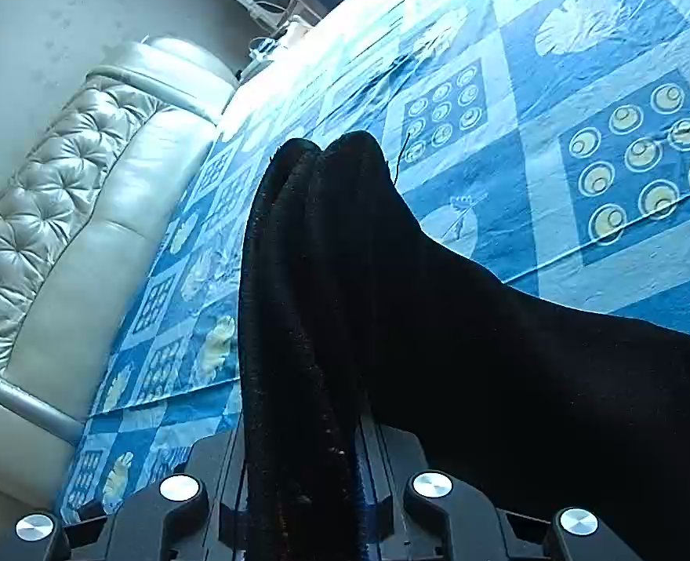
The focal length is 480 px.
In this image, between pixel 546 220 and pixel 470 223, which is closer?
pixel 546 220

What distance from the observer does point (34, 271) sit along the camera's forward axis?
118.8 cm

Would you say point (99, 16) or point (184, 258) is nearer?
point (184, 258)

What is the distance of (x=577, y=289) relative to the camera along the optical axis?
324mm

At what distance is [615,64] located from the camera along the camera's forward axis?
0.389 meters

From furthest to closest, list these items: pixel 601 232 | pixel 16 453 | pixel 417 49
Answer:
pixel 16 453, pixel 417 49, pixel 601 232

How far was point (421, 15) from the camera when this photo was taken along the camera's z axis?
2.792ft

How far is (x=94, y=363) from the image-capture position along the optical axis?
1.184 m

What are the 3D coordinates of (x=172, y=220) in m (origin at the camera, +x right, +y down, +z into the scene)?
(-0.563, -0.196, 1.493)

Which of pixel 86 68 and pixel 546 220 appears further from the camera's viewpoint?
pixel 86 68

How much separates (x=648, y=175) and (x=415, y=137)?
1.172 ft

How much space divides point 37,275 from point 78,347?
0.259 metres

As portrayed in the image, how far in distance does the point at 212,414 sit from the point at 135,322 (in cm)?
69.4

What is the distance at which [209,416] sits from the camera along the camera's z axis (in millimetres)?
651

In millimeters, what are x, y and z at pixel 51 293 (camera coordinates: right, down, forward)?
(-833, 40, 1186)

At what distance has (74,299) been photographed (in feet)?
3.972

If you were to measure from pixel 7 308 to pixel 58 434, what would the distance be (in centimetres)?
38.4

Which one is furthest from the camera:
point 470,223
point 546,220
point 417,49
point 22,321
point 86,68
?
point 86,68

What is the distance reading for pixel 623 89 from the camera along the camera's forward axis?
0.368 meters

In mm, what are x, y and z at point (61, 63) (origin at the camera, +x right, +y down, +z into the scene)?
(-1224, -959, 1681)

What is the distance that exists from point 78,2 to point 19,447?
2.049 metres

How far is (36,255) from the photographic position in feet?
3.973

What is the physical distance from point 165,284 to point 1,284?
51.0 centimetres
